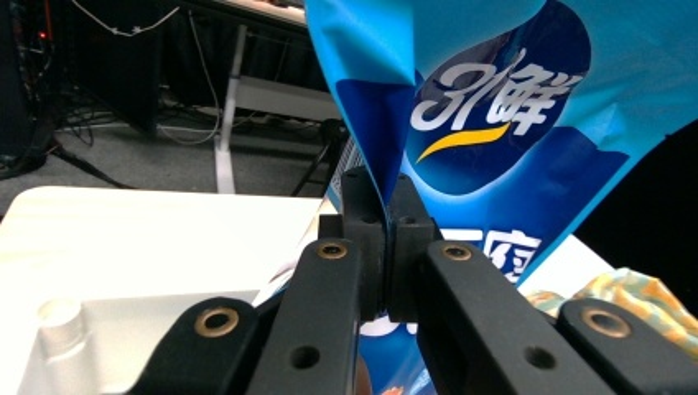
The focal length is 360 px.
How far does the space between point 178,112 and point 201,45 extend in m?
0.414

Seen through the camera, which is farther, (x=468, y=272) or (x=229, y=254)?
(x=229, y=254)

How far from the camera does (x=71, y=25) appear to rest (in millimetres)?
1410

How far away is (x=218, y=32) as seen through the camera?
161.7 cm

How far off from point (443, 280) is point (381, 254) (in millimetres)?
20

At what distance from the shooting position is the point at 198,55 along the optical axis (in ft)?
5.562

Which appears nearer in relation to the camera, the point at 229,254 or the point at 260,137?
the point at 229,254

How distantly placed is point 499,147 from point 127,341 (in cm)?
22.6

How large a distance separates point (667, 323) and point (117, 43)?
1673 millimetres

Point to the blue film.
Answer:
(494, 106)

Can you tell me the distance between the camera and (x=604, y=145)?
5.26 inches

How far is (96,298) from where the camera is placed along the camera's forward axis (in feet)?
0.619

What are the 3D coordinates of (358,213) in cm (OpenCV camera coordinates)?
(0.2, 0.4, 8.9)

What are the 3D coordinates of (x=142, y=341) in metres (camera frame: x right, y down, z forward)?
(-0.124, 0.086, 0.213)

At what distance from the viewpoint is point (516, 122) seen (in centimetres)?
13.3

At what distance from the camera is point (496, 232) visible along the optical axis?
0.491 ft

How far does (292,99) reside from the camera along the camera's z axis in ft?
5.418

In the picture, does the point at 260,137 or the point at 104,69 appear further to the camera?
the point at 260,137
